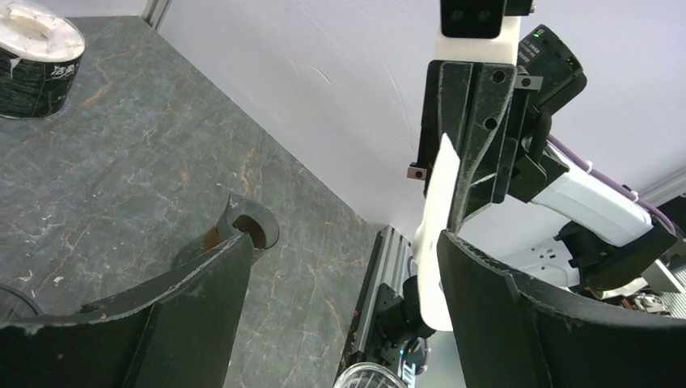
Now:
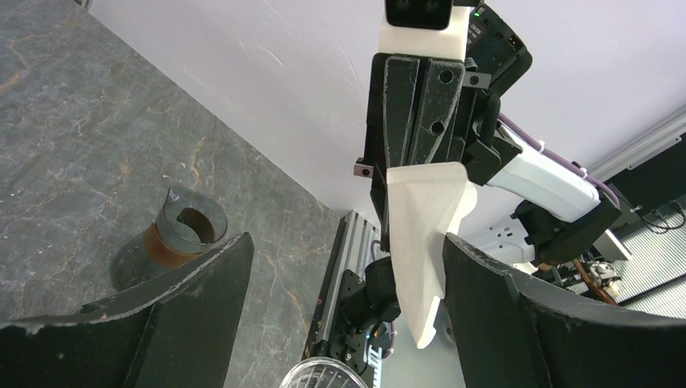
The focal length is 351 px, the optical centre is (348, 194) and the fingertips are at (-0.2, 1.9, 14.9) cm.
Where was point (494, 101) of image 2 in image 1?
[545, 119]
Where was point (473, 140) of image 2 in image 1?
[522, 155]
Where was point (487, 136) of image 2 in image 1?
[535, 152]
